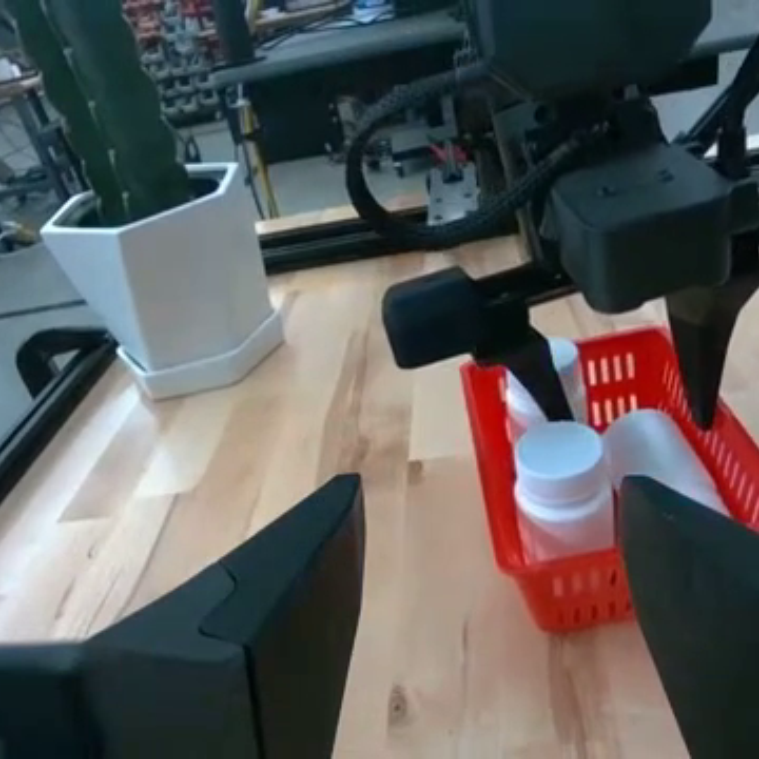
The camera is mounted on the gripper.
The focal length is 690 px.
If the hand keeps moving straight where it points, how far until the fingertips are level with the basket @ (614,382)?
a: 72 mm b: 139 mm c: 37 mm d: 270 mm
d: 270 mm
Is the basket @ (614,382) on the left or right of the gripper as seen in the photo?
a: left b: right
b: right
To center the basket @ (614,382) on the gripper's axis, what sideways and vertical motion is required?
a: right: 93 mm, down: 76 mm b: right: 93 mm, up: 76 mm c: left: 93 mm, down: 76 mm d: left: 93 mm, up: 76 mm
a: right: 93 mm, down: 76 mm
